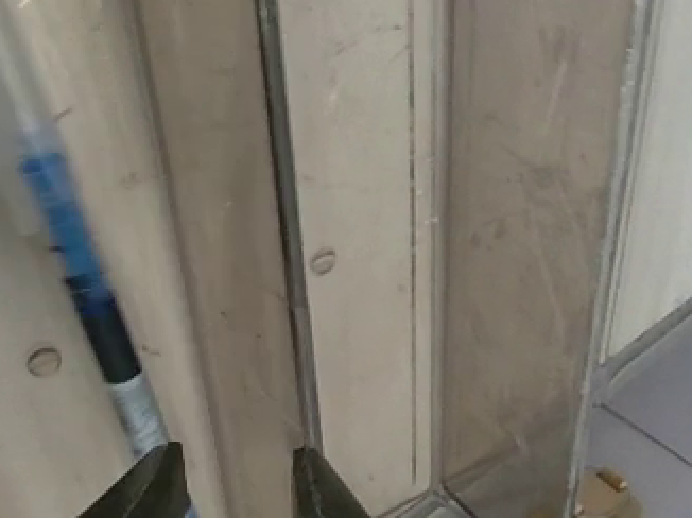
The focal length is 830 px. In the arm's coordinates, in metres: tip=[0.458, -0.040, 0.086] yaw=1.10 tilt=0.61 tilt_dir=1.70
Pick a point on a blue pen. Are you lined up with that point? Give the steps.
Blue pen: at (68, 253)
Going straight down, the gripper lands at: (111, 316)
Offset right in the picture: about -0.007 m
Offset up in the picture: about 0.016 m
Picture right, in the arm's axes = (cos(yaw), sin(yaw)) = (cos(1.10), sin(1.10)) = (0.454, 0.891)
Picture up, in the arm's axes = (-sin(yaw), cos(yaw)) = (-0.891, 0.454)
Move = offset right * picture right + offset up * picture up = -0.007 * (0.454, 0.891) + 0.016 * (-0.891, 0.454) = (-0.017, 0.001) m
Target = tip + move = (0.458, -0.040) + (-0.017, 0.001) = (0.441, -0.039) m
Length of the move = sqrt((-0.017)^2 + 0.001^2) = 0.017 m
Lined up (within 0.02 m)? 0.017 < 0.02, so yes
